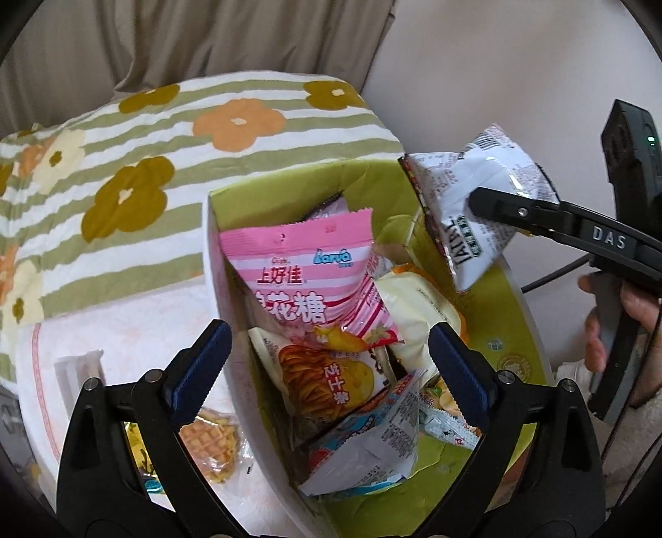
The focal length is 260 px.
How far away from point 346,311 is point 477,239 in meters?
0.099

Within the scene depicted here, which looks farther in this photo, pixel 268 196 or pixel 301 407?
pixel 268 196

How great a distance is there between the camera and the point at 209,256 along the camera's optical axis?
5.94 inches

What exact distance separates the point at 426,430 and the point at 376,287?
146 mm

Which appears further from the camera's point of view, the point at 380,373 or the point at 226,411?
the point at 226,411

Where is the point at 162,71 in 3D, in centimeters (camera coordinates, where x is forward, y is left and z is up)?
(69.6, 72.8, 78.6)

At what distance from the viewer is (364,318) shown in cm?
18.2

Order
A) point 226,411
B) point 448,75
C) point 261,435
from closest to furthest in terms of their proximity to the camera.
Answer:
1. point 261,435
2. point 226,411
3. point 448,75

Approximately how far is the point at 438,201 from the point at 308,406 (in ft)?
0.584

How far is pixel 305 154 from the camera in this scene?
67.4 centimetres

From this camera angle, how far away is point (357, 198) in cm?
26.4

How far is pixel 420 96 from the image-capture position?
80.5 centimetres

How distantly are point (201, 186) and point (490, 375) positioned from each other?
64.7 cm

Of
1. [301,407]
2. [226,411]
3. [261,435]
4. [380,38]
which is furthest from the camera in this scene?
[380,38]

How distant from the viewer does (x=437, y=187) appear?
0.511 ft

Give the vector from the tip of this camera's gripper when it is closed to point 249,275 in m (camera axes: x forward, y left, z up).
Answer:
(0.041, 0.057, 0.020)

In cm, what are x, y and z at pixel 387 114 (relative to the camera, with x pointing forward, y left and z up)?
(100.0, -25.1, 62.4)

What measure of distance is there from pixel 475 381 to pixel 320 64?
1.377 metres

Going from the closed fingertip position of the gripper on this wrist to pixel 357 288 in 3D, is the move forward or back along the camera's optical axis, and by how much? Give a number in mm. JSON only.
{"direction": "forward", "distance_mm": 33}

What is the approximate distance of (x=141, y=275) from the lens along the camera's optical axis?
1.329 feet

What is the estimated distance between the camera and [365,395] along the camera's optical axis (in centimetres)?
16.8

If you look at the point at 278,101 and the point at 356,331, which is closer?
the point at 356,331

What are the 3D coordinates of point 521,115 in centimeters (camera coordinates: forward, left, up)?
(48.3, -53.6, 38.9)

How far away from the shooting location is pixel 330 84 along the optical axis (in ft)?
3.007

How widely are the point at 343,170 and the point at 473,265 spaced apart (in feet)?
0.482

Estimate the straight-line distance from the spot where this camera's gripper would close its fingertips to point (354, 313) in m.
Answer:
0.052

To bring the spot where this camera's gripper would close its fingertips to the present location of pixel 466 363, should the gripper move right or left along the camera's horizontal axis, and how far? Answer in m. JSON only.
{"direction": "right", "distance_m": 0.048}
